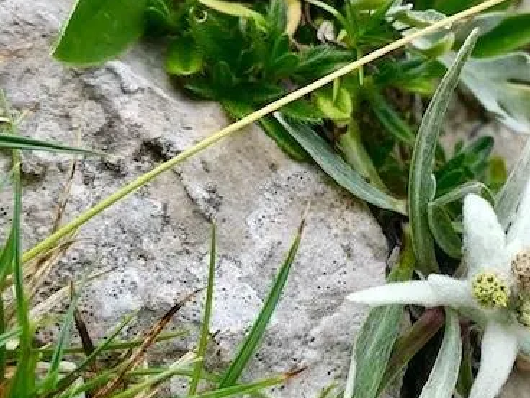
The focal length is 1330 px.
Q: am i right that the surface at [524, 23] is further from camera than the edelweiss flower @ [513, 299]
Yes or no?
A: yes
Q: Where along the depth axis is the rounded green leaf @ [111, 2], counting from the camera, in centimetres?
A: Looks like 23 cm.
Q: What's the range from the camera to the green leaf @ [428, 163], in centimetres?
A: Close to 24 cm.
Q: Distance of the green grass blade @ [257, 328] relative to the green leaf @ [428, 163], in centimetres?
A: Roughly 4 cm in a straight line.
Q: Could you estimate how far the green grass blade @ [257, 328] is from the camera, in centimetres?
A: 22 cm.
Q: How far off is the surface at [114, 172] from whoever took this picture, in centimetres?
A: It's 23 cm away.
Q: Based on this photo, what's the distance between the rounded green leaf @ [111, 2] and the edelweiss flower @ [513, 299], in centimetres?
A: Around 9 cm, point to point.
